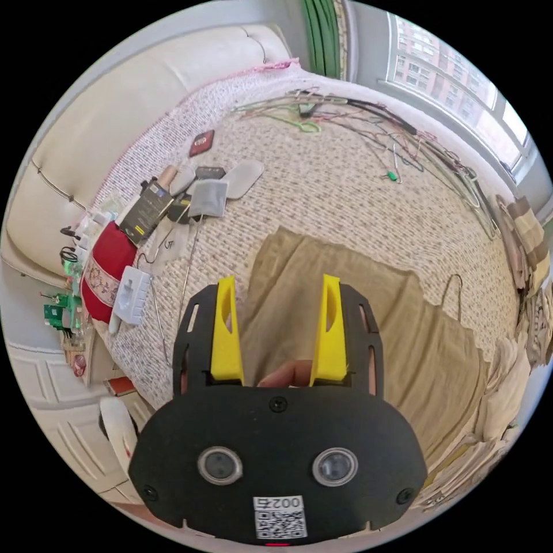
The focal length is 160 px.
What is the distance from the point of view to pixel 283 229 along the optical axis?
31.4cm

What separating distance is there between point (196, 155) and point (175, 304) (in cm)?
51.1

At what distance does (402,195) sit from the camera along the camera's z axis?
303 millimetres

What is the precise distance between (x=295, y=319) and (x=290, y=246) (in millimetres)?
134

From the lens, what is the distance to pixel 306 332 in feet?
0.835

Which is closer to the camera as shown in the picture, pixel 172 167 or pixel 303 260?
pixel 303 260

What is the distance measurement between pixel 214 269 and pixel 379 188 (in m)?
0.430

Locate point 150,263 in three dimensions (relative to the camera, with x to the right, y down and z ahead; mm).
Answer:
(-322, -42, 328)

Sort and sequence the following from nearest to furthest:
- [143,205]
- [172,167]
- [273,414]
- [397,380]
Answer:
[273,414] < [397,380] < [143,205] < [172,167]

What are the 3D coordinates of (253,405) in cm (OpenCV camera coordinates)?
(-0.8, 4.2, 4.4)

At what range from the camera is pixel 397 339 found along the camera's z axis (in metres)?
0.237

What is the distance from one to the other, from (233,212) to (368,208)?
1.002ft

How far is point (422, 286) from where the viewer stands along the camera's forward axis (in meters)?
0.250

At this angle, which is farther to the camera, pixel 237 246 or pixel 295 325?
pixel 237 246

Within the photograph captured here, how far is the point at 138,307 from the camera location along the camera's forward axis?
295 millimetres

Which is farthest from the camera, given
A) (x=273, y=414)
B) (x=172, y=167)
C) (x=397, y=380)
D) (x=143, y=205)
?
(x=172, y=167)

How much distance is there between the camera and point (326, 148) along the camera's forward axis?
14.20 inches

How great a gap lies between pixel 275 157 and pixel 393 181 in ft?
1.072

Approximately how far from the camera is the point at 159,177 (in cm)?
38.7

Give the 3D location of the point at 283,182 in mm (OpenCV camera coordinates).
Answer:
(12, -232, 346)

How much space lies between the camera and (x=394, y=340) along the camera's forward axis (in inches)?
9.31

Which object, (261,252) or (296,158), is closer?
(261,252)

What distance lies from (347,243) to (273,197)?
0.628ft
